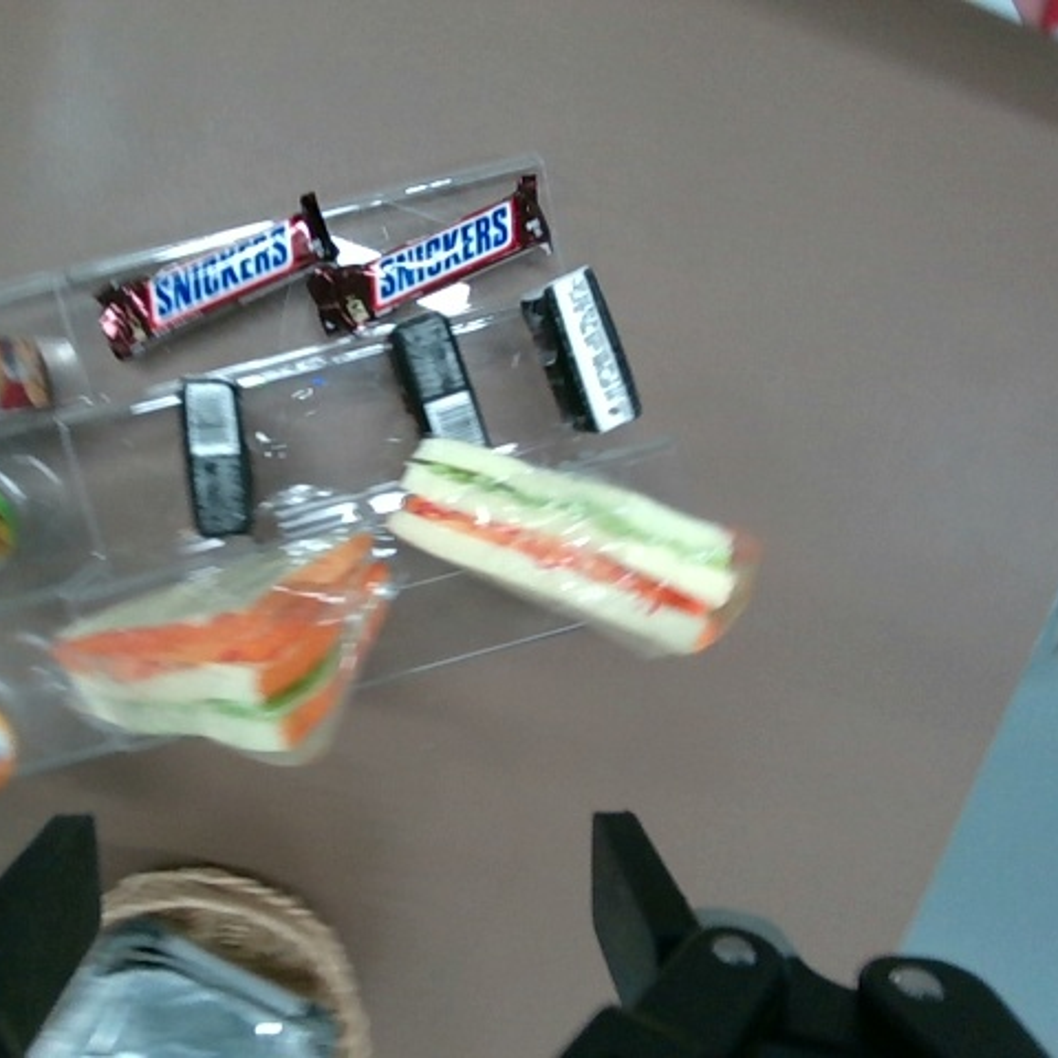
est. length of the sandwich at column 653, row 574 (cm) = 14.6
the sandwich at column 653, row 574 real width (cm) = 5.1
